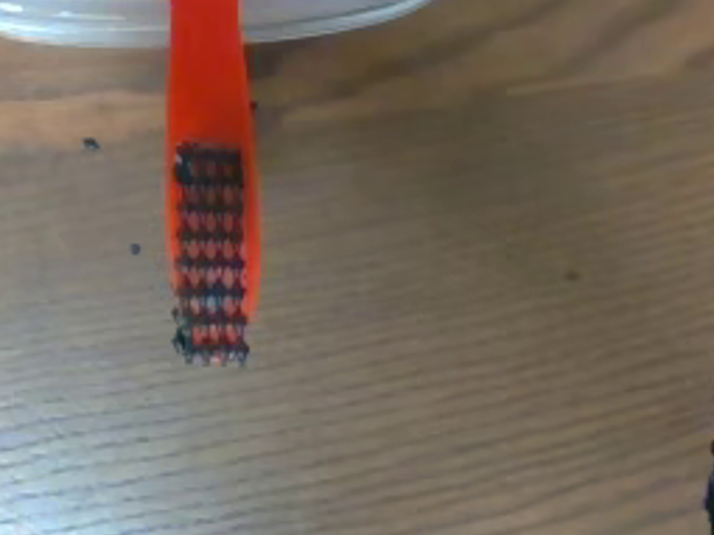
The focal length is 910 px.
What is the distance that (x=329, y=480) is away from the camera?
29.6 centimetres

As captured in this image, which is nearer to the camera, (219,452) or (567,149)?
(219,452)

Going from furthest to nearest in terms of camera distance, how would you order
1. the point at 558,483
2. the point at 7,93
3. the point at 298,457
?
the point at 558,483, the point at 298,457, the point at 7,93

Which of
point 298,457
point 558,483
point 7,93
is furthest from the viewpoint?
point 558,483

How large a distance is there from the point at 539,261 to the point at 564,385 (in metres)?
0.041

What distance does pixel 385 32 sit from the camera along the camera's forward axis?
30.2 cm

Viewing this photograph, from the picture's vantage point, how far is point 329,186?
0.974ft

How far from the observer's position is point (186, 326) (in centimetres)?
20.3

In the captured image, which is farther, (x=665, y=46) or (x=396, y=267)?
(x=665, y=46)

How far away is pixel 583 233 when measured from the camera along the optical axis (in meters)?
0.319

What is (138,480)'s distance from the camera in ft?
0.922

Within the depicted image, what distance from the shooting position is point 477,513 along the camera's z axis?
12.16 inches

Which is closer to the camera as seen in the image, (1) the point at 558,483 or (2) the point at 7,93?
(2) the point at 7,93

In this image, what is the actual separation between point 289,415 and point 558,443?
0.090 metres

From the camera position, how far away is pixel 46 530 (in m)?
0.274

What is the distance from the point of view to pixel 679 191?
0.329 metres

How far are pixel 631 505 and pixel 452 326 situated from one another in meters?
0.084

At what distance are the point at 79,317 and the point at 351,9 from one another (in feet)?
0.418

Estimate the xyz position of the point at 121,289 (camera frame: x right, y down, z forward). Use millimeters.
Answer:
(-74, 7, 280)

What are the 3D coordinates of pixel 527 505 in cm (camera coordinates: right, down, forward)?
(5.3, 7.6, 31.3)

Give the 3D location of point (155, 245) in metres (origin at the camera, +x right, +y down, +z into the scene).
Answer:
(-0.064, -0.007, 0.282)

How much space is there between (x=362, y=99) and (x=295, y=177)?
3.5cm

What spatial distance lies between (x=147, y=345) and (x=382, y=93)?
112 mm
